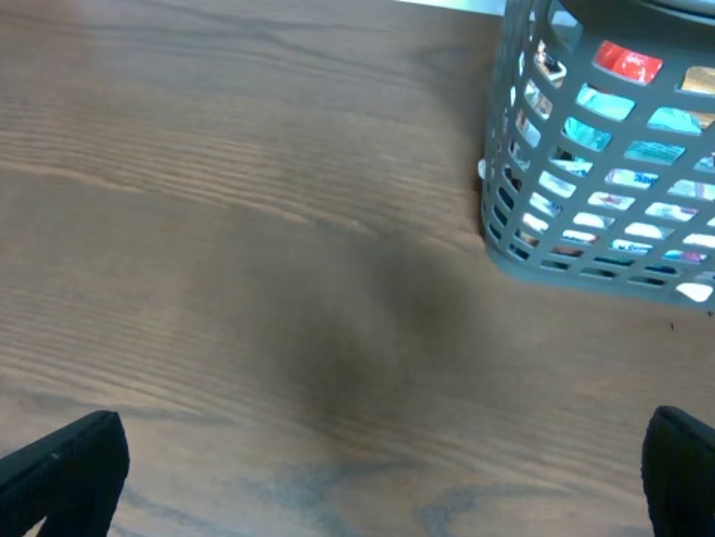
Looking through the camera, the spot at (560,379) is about 375 millimetres away.
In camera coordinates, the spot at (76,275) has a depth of 406 millimetres.
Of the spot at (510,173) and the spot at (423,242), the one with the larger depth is the spot at (423,242).
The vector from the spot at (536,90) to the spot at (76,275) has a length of 378 millimetres.
